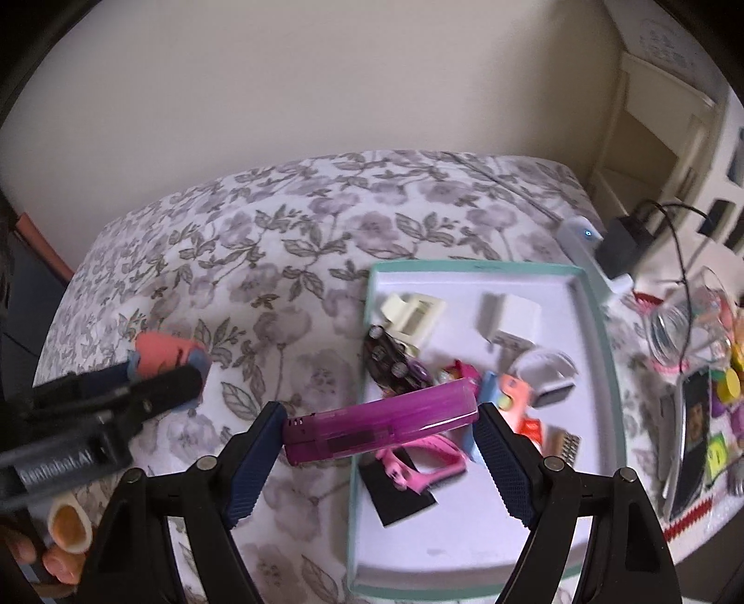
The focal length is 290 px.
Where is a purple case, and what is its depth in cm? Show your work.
Position in the image: (381, 421)
Edge pixels: (375, 400), (386, 448)
Size in the image = sqrt((386 - 375)**2 + (448 - 400)**2) = 49 px
Actual size ~ 2.0 cm
Distance = focal length * actual size / size in the image = 290 * 2.0 / 49 = 11.8 cm
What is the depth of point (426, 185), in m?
0.369
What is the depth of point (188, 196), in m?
0.489
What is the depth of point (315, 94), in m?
0.358
